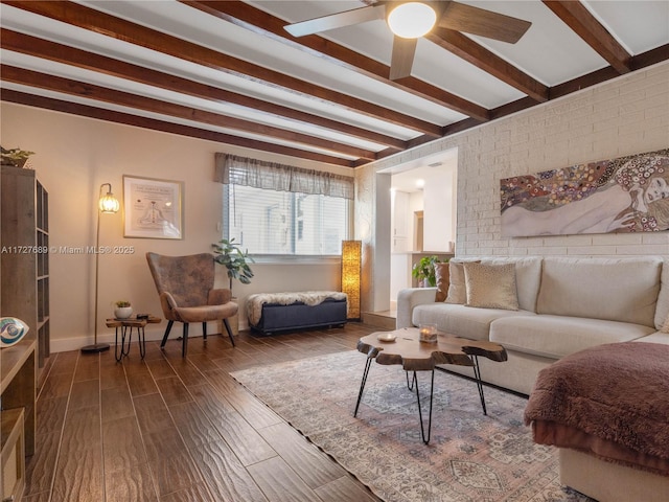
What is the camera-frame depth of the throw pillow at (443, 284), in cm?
365.4
